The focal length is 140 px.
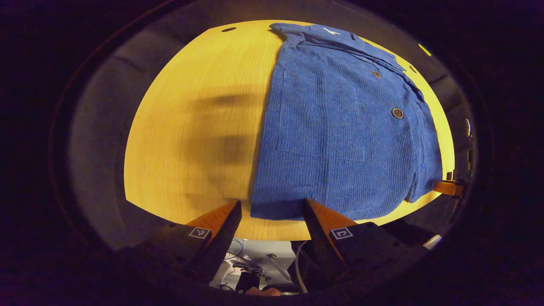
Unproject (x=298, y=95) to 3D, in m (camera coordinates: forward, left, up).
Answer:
(0.158, -0.034, 0.090)

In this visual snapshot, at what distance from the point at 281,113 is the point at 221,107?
8.3cm

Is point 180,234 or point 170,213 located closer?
point 180,234

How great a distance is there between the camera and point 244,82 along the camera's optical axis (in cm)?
16.8

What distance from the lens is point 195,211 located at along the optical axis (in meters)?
0.152

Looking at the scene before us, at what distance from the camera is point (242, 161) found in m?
0.156

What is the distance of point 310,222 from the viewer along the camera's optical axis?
0.111 meters

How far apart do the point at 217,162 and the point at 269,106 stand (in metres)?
0.102

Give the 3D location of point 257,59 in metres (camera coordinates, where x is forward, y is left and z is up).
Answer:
(0.173, 0.026, 0.188)

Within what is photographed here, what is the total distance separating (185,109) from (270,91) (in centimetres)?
13.2

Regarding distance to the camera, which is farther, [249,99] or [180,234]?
[249,99]

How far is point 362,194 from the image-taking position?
0.138 m

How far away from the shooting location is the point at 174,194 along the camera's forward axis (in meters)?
0.156

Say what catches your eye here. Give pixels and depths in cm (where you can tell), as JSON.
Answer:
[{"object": "small white tag", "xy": [330, 30]}, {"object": "blue corduroy button-front garment", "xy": [340, 136], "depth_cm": 15.0}]

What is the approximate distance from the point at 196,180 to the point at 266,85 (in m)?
0.174

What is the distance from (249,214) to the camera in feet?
0.494

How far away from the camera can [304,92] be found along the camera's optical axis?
0.158 meters
